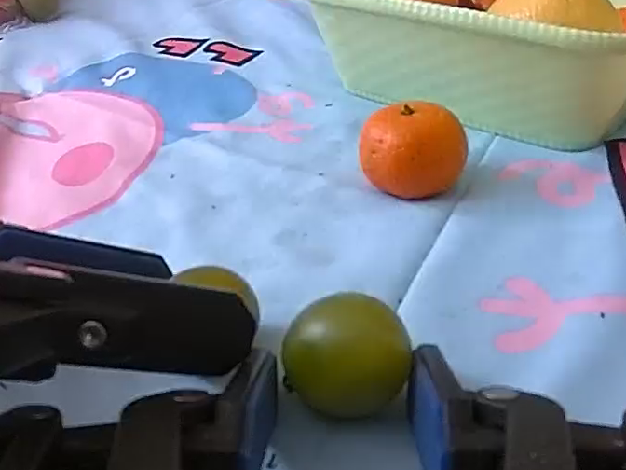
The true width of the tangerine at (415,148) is 3.7 centimeters.
